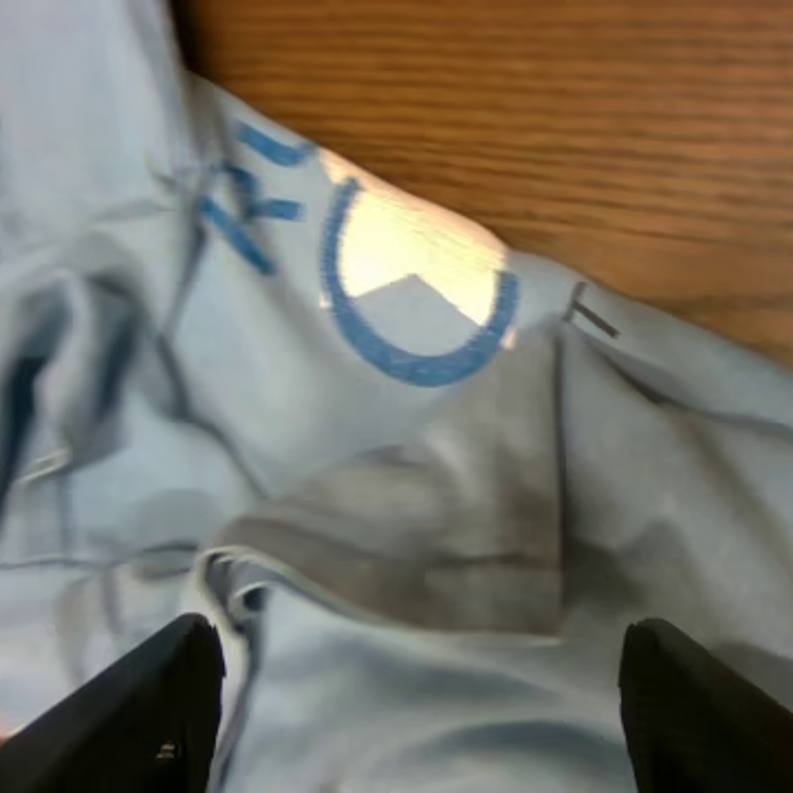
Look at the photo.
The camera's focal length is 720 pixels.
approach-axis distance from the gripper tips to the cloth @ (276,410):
11.0 cm
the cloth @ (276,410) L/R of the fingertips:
left
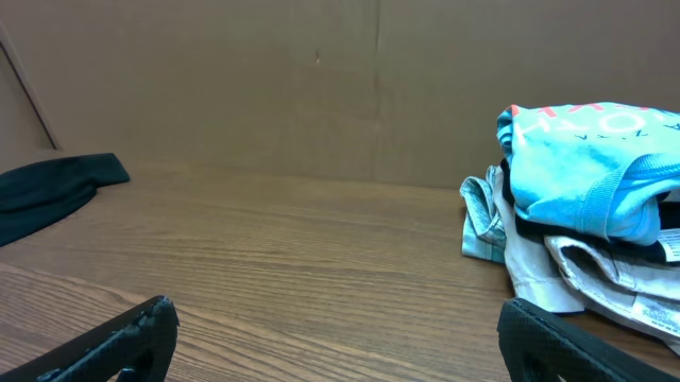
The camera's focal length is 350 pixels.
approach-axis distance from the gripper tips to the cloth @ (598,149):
22.2 cm
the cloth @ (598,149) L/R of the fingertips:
right
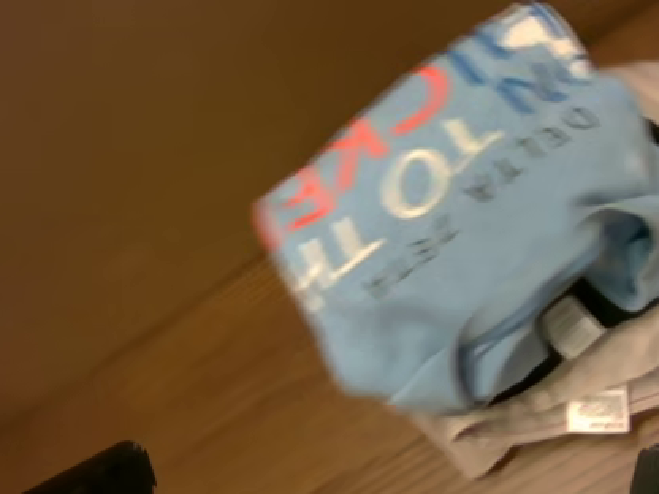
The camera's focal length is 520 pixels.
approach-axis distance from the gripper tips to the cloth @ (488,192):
17.9 cm
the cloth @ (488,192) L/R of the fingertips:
right
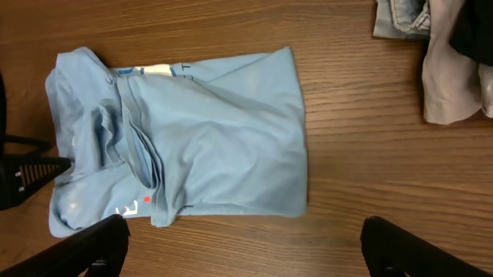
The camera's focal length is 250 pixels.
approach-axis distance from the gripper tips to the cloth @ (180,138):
24.4 cm
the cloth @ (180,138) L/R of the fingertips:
left
